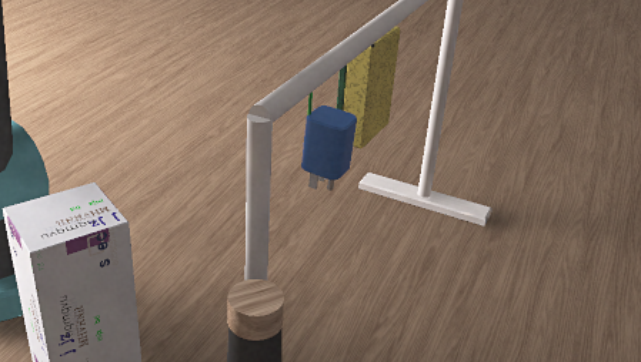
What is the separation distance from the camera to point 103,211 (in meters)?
0.491

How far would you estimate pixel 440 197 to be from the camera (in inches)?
35.31

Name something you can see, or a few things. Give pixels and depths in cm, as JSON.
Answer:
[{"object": "box", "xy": [79, 314], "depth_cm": 49.2}]

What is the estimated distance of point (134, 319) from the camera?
527 mm

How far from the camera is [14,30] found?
4.409 feet

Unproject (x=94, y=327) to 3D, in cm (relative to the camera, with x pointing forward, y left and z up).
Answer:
(50.6, 16.2, -10.5)

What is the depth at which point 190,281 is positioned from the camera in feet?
2.444

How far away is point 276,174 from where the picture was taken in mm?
942

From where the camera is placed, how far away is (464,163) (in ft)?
3.278

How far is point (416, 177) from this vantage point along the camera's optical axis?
95.8cm
